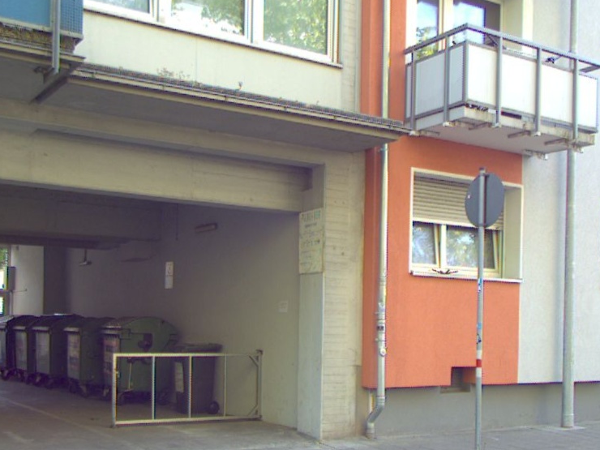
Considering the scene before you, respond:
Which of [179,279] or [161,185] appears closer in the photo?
[161,185]

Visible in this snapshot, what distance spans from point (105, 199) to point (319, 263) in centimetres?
539

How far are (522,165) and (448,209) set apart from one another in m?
1.38

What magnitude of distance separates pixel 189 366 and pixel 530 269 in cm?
528

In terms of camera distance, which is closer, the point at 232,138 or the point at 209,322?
the point at 232,138

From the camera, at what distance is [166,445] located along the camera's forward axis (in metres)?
8.64

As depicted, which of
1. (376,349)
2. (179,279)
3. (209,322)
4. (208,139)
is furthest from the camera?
(179,279)

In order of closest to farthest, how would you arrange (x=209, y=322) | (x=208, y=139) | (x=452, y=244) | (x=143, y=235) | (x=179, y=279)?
(x=208, y=139) < (x=452, y=244) < (x=209, y=322) < (x=179, y=279) < (x=143, y=235)

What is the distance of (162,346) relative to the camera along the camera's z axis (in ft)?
43.2

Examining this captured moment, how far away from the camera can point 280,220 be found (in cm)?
1123

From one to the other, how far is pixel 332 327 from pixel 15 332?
9.80m

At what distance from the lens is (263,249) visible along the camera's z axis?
11.5 meters

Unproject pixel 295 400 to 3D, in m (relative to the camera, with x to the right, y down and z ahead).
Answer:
(-0.07, 2.20, 10.32)

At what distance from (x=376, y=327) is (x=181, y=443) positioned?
2.97 m

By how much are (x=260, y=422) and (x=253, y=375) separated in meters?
1.05

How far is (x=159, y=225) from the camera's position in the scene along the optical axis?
14.5 metres

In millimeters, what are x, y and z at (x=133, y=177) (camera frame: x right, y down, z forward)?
(-1958, -524, 9317)

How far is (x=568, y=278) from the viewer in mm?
12456

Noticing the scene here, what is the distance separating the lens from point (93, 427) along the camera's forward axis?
9.50m

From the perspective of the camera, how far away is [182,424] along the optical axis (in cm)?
1008

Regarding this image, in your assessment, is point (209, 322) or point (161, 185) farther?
point (209, 322)

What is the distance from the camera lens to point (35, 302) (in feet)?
61.7

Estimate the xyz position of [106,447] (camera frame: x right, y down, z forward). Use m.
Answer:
(-2.11, 2.32, 8.38)
